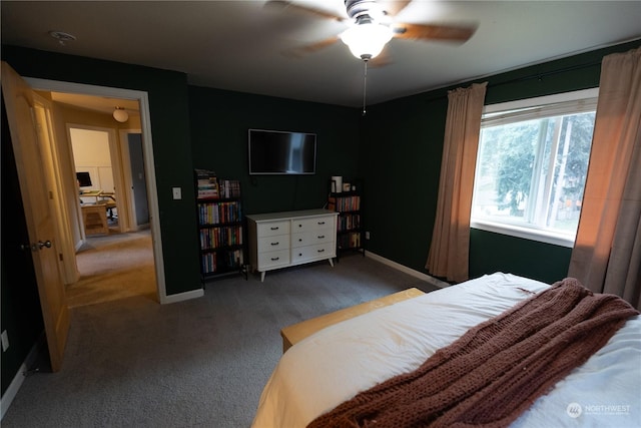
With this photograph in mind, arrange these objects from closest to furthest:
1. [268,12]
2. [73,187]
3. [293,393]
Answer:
[293,393] → [268,12] → [73,187]

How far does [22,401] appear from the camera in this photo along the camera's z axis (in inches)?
66.0

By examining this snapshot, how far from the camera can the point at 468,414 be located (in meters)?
0.84

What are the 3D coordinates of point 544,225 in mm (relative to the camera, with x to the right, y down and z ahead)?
(2010, 99, 2553)

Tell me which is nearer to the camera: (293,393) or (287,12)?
(293,393)

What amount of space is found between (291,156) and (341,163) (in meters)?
0.89

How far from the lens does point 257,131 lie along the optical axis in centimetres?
358

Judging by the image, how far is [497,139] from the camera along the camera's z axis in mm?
2852

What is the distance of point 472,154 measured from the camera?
283cm

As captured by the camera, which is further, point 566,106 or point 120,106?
point 120,106

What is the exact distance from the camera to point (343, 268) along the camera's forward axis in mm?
3912

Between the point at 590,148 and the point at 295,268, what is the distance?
319 centimetres

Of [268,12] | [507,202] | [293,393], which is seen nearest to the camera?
[293,393]

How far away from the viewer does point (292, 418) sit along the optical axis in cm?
93

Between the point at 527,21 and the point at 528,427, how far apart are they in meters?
2.08

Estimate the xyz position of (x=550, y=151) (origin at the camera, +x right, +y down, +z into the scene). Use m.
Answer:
(1.99, -0.54, 2.46)

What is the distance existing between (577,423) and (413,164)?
303 cm

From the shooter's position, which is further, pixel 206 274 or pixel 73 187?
pixel 73 187

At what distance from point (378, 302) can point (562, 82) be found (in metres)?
2.28

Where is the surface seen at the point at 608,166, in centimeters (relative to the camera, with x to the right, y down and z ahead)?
(207, -34, 204)

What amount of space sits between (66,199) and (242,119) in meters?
2.54

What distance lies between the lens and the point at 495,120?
274 centimetres

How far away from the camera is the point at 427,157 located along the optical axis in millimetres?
3383
